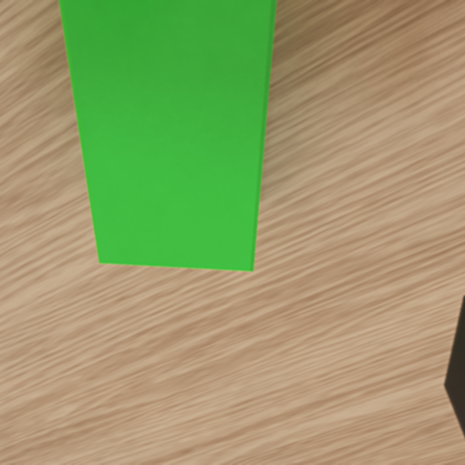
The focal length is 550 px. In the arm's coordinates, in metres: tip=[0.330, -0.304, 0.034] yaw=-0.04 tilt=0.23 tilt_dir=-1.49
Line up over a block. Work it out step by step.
Block: pixel (171, 126)
Spot straight below the gripper: (219, 122)
Error right in the image: about -0.011 m
Error up in the image: about 0.000 m
Image right, in the arm's axes = (cos(yaw), sin(yaw)) = (cos(-0.04), sin(-0.04)) = (0.999, -0.040)
Image up, in the arm's axes = (-sin(yaw), cos(yaw)) = (0.040, 0.999)
Move = error right * image right + error up * image up = -0.011 * (0.999, -0.040) + 0.000 * (0.040, 0.999) = (-0.011, 0.000) m
Target = tip + move = (0.330, -0.304) + (-0.011, 0.000) = (0.319, -0.304) m
Length of the move = sqrt((-0.011)^2 + 0.000^2) = 0.011 m
Already lined up (within 0.02 m)? 0.011 < 0.02, so yes
